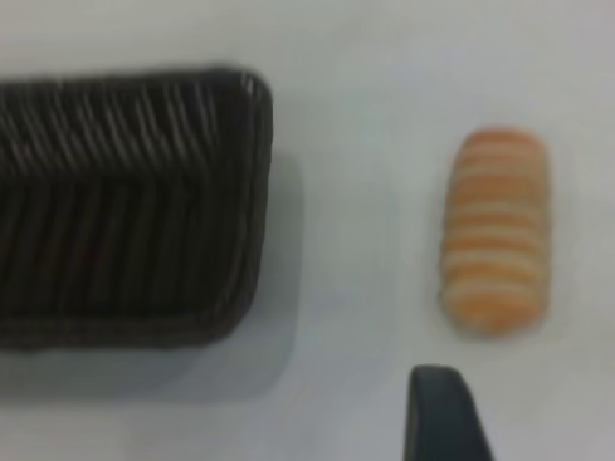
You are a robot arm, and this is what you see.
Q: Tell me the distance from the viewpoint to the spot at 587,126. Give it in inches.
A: It's roughly 21.3in from the lens.
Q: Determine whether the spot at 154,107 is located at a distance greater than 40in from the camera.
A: nope
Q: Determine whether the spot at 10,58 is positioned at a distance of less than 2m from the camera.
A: yep
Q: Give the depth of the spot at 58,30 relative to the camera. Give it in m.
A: Roughly 0.681m from the viewpoint.
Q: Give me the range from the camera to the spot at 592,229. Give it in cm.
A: The camera is 49.6cm from the spot at 592,229.
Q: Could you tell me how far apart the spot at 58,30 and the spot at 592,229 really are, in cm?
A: It comes to 47.8cm.
